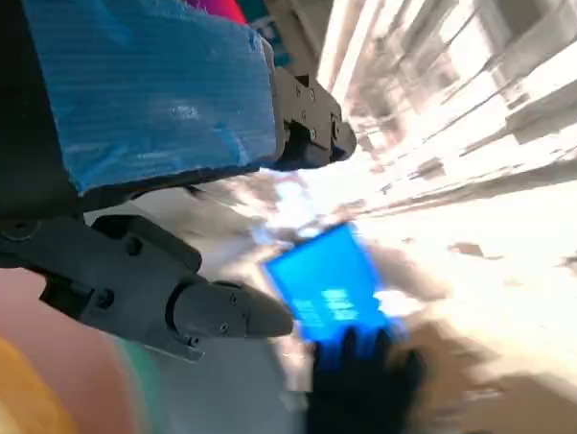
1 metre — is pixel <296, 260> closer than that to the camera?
no
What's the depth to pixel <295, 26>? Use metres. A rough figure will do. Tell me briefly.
Depth: 4.4 metres.
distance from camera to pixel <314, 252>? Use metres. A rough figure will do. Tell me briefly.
Roughly 1.4 metres.
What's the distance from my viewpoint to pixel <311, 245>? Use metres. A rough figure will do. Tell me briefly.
That's 1.4 metres.
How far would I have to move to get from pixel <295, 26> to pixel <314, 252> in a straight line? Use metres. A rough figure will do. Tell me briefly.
Around 3.8 metres.
